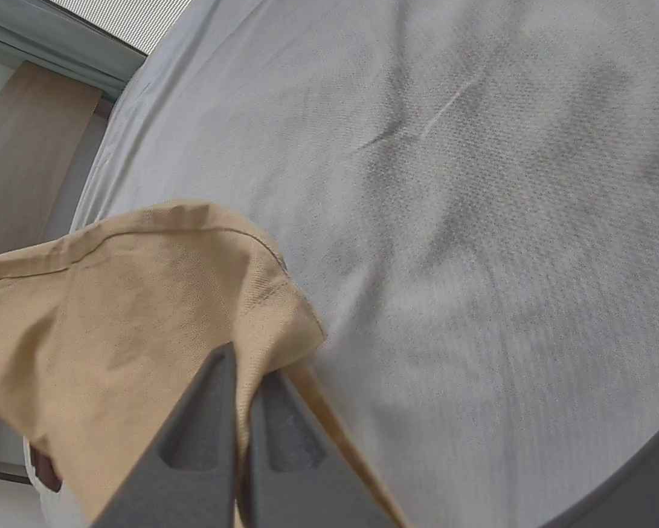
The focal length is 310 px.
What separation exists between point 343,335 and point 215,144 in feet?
0.74

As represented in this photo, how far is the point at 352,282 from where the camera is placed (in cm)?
15.1

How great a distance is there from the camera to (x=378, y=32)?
0.545 feet

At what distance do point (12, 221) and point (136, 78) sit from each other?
70.1cm

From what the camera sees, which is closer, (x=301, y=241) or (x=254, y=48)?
(x=301, y=241)

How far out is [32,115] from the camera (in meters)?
0.72

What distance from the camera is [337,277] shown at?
0.516ft

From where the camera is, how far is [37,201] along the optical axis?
72.6 centimetres

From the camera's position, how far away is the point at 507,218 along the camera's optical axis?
113mm

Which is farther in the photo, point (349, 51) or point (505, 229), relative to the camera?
point (349, 51)

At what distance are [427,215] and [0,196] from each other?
1185mm

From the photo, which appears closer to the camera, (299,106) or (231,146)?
(299,106)

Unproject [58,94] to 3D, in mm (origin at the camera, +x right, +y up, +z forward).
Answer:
(-1067, 644, 811)

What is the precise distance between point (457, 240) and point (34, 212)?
3.814ft

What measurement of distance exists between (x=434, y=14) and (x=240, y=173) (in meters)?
0.18

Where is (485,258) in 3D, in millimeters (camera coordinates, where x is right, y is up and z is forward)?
(58, 0, 117)

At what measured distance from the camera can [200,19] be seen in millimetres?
498

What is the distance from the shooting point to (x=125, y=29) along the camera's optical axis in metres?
0.81

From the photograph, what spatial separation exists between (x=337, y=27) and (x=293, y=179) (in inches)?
4.89

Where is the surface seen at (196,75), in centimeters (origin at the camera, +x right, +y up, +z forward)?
(-18.7, 27.4, 37.4)

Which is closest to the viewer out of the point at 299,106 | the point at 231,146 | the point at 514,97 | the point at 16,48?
the point at 514,97

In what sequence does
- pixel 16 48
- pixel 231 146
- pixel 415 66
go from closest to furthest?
pixel 415 66 < pixel 231 146 < pixel 16 48

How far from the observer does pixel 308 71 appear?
0.20m
